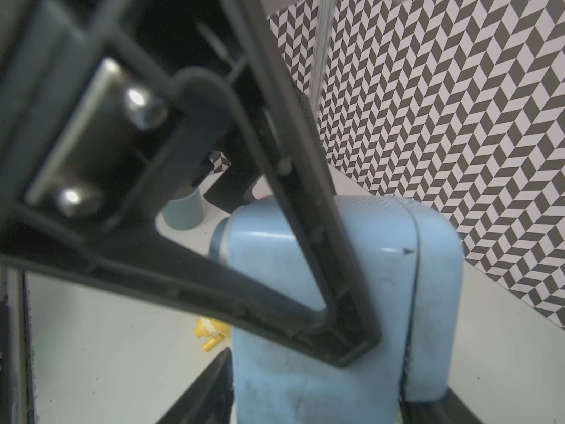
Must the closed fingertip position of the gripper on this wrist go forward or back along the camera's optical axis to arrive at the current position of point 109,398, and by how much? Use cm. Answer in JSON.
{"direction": "forward", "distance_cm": 19.2}

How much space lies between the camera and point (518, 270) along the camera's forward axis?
1.424 ft

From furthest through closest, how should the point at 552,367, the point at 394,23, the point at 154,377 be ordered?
the point at 394,23, the point at 552,367, the point at 154,377

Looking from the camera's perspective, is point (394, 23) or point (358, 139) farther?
point (358, 139)

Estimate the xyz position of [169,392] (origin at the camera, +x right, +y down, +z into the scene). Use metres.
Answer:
(-0.139, 0.208, 0.294)

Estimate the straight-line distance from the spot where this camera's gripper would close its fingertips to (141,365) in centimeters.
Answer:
32.0

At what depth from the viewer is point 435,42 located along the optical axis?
1.458 ft

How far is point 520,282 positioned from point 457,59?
415 mm

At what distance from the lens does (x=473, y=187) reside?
18.03 inches

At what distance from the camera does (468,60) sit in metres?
0.414

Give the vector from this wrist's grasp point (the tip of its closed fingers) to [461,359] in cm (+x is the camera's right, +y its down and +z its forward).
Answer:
(28.5, 17.3, 27.7)

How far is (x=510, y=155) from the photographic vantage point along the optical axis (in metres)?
0.402

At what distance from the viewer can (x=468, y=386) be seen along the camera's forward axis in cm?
33.9

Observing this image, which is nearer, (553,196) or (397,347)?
(397,347)

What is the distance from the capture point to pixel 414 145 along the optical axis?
52.7 centimetres

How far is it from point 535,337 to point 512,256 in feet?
0.474

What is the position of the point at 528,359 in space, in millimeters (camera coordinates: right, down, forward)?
(426, 238, 383)

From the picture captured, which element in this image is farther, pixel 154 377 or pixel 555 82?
pixel 555 82

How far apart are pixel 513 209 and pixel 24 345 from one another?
30.67 inches

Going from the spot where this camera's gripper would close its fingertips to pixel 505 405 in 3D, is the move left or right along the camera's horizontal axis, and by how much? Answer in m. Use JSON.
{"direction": "right", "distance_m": 0.319}

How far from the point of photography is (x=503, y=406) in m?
0.324

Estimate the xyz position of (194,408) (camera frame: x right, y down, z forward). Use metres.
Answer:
(-0.023, 0.049, 0.063)

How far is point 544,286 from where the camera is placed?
409 millimetres

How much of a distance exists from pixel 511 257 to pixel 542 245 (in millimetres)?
51

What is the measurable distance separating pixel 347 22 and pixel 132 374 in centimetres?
75.3

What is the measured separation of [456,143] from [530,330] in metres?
0.365

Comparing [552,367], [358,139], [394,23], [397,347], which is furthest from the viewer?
[358,139]
